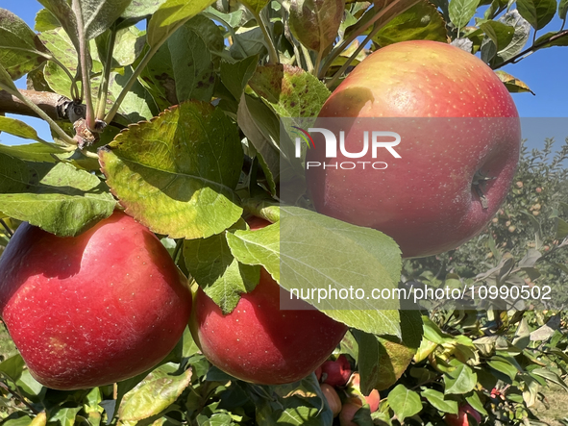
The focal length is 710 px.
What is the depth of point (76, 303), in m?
0.281
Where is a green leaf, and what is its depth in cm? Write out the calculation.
Position in the image: (327, 264)
Edge pixels: (229, 234), (398, 303)
Apparent size = sqrt((398 - 229)^2 + (303 - 234)^2) = 183 px
Actual size ≈ 6.6 cm
Distance = focal length * actual size / apparent size = 710 * 6.6 / 183 = 25.6 cm
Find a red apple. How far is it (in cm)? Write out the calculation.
Position in the image: (429, 146)
Edge pixels: (379, 229), (467, 54)
Apparent size = sqrt((467 - 379)^2 + (229 - 54)^2) = 196 px
Actual size ≈ 8.1 cm
Distance = focal length * actual size / apparent size = 710 * 8.1 / 196 = 29.3 cm
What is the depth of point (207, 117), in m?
0.281
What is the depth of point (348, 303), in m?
0.246
